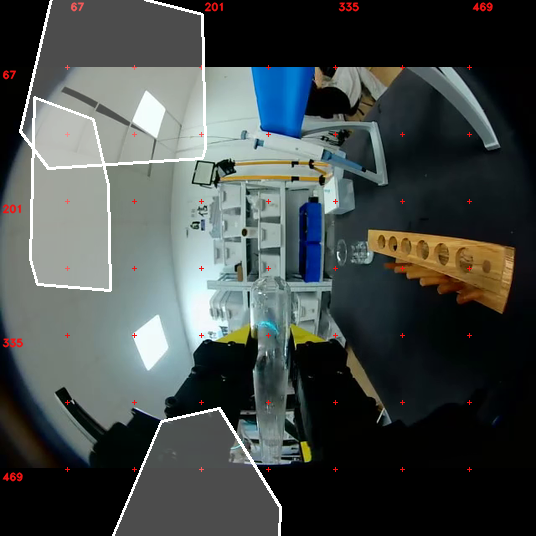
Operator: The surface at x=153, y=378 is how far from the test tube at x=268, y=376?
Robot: 2.74 m
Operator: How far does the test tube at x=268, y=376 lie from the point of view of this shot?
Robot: 0.11 m
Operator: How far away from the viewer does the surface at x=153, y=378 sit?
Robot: 1.65 m
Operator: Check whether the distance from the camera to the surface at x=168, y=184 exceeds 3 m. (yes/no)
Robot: No
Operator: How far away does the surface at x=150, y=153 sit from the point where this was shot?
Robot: 1.60 m
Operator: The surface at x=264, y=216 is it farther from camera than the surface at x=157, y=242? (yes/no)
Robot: No
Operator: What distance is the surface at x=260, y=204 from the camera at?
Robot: 1.74 m
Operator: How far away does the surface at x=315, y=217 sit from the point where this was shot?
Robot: 1.73 m
